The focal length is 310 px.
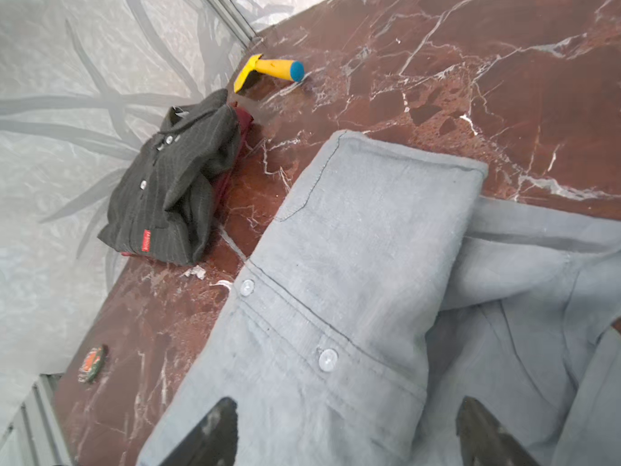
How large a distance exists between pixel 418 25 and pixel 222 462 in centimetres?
40.8

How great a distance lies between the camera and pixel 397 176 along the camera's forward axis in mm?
193

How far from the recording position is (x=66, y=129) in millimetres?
553

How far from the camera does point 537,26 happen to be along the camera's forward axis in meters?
0.242

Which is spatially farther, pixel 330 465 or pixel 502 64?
pixel 502 64

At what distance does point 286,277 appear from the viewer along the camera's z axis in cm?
21.6

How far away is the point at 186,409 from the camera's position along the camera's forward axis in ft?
0.733

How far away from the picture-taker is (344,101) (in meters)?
0.366

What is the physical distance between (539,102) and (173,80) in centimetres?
65.2

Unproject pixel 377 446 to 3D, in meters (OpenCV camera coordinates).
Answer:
(0.031, 0.093, 0.138)

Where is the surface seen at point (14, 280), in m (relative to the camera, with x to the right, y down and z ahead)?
(-0.457, 0.070, 0.531)

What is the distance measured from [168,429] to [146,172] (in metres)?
0.352

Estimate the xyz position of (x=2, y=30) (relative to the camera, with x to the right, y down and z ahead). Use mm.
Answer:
(-436, -272, 495)

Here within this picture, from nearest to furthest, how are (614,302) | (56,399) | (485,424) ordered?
(485,424)
(614,302)
(56,399)

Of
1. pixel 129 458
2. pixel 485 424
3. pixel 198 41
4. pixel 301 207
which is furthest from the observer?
pixel 198 41

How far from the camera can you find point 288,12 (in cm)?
63.2

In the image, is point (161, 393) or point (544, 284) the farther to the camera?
point (161, 393)

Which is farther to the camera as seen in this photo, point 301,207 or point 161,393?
point 161,393

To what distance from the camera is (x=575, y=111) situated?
0.193 metres

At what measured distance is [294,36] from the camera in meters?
0.541

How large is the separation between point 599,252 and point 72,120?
70.3 centimetres

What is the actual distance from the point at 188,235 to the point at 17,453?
15.91 inches

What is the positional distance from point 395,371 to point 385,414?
0.018 meters
